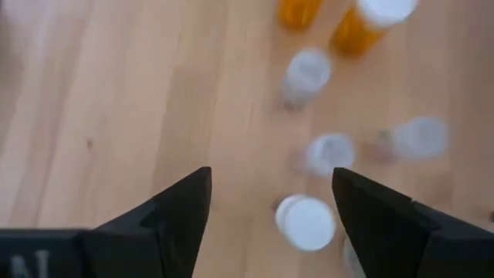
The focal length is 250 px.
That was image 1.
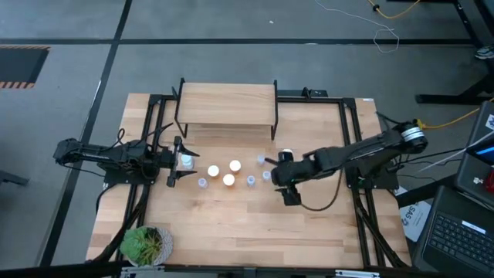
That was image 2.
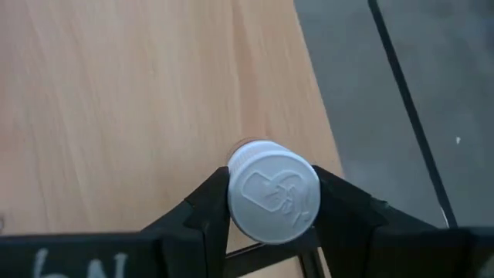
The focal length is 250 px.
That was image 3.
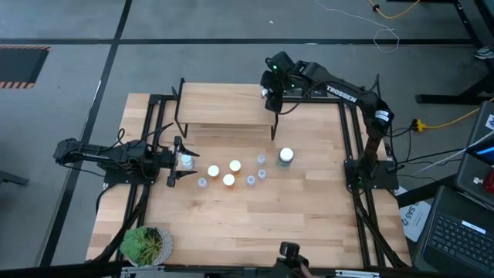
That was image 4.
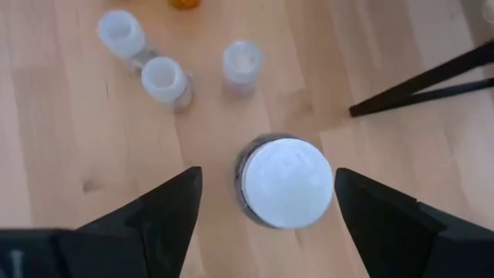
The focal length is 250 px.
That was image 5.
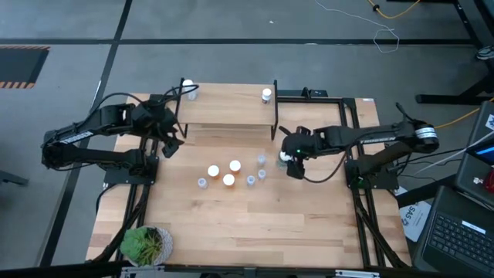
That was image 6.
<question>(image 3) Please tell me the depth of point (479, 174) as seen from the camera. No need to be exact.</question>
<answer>~121 cm</answer>
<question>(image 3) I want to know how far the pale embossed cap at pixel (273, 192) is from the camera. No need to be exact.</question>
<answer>~9 cm</answer>
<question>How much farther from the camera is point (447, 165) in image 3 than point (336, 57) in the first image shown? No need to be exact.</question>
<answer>93 cm</answer>
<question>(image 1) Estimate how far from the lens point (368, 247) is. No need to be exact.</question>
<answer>~8 cm</answer>
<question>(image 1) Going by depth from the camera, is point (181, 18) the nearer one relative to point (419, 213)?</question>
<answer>No</answer>
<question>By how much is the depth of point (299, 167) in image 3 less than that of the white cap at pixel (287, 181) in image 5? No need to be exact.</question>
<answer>5 cm</answer>
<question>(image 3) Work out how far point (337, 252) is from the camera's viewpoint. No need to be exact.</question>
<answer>~8 cm</answer>
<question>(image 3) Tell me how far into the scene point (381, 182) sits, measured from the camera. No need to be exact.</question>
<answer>~110 cm</answer>
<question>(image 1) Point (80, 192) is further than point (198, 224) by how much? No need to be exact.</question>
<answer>~13 cm</answer>
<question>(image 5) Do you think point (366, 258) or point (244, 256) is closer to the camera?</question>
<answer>Point (366, 258)</answer>
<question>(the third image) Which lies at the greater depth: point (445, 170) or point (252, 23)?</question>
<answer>Point (445, 170)</answer>
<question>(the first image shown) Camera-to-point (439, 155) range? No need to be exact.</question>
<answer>~25 cm</answer>
